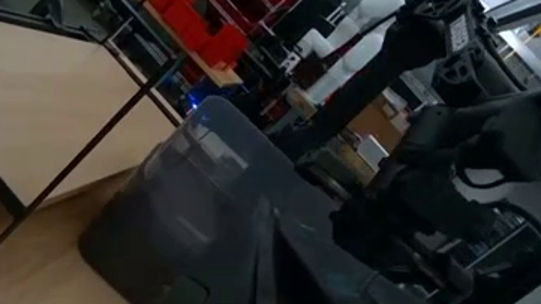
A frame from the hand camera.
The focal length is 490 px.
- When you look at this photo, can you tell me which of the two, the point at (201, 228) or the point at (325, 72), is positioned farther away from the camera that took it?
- The point at (325, 72)
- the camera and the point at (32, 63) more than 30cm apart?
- Yes
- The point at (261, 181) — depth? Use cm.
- 41.6cm
